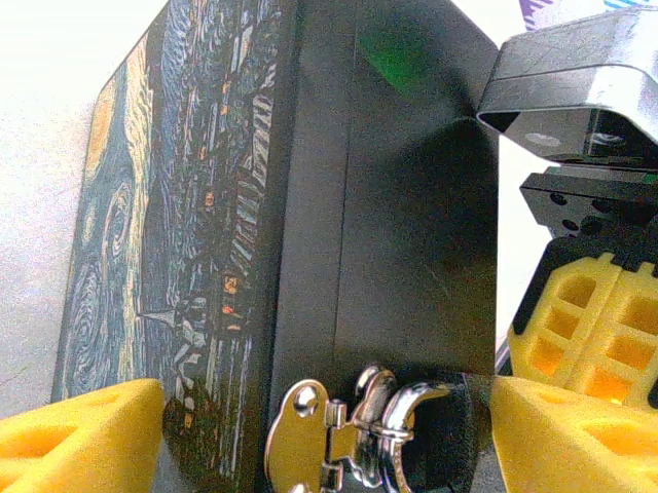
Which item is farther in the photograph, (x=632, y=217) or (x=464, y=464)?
(x=632, y=217)

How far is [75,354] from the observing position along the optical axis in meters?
0.166

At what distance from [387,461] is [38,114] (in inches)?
8.66

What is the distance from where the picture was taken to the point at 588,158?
129mm

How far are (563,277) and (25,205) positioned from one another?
0.232 meters

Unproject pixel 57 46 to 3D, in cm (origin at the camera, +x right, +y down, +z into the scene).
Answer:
(-13.5, -10.2, 20.2)

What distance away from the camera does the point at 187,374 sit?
8.8cm

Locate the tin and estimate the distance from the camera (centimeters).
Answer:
(391,205), 9.0 centimeters

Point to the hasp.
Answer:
[295,426]

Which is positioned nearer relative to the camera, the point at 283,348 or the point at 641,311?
the point at 283,348

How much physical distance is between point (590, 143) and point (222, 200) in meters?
0.104

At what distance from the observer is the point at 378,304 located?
0.086m

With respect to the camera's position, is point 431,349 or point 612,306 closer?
point 431,349

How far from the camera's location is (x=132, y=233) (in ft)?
0.428

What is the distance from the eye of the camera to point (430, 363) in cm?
9.5

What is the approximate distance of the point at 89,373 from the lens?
0.146 m

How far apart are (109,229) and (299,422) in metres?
0.117

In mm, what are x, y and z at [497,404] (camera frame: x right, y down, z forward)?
(39, 35, 89)

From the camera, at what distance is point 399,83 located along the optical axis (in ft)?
0.308
